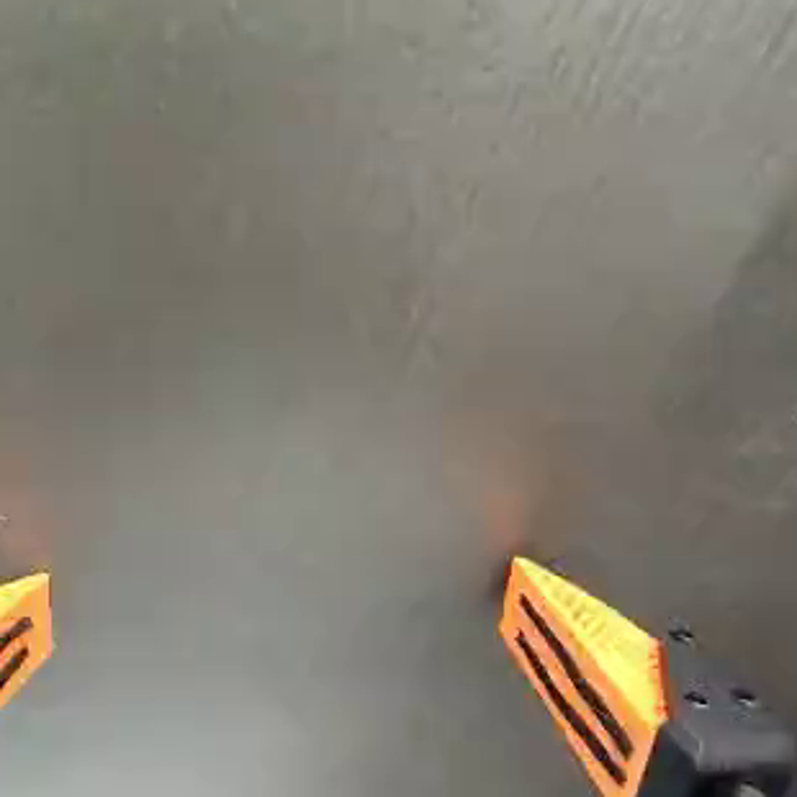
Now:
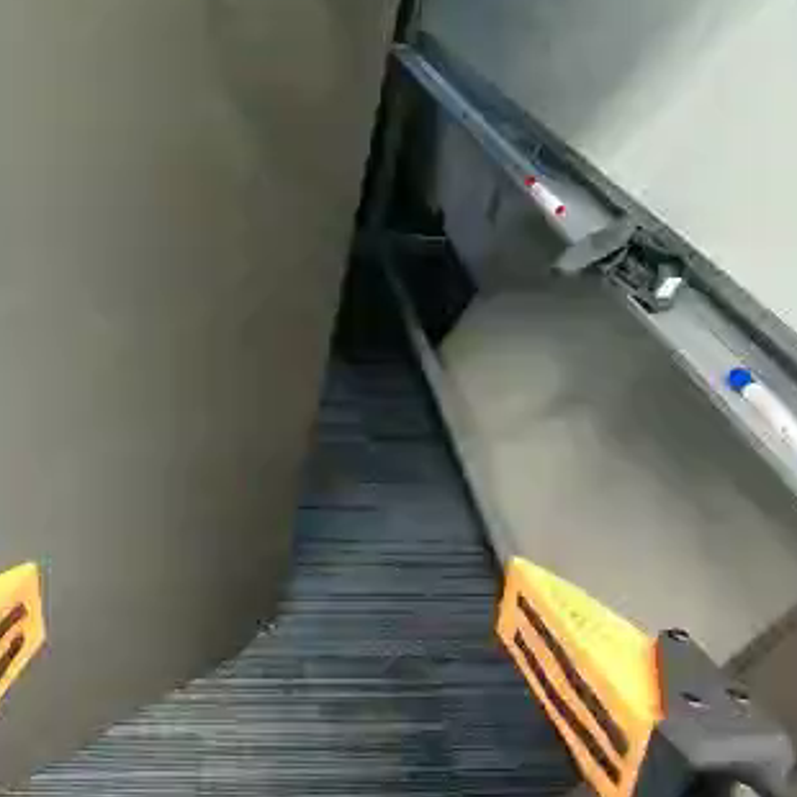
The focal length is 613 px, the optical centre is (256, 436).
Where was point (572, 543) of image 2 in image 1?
out of view
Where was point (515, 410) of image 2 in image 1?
hidden
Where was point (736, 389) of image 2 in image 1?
out of view
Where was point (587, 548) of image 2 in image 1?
out of view
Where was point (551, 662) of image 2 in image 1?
on the gripper
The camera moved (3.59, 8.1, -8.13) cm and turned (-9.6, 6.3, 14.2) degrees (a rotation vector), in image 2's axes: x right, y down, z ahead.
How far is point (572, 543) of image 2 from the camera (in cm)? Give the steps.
Same point in image 1: out of view, so can't triangulate
Estimated depth: about 110.2 cm
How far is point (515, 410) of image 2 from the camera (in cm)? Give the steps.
Same point in image 1: hidden, so can't triangulate
Estimated depth: about 134.1 cm
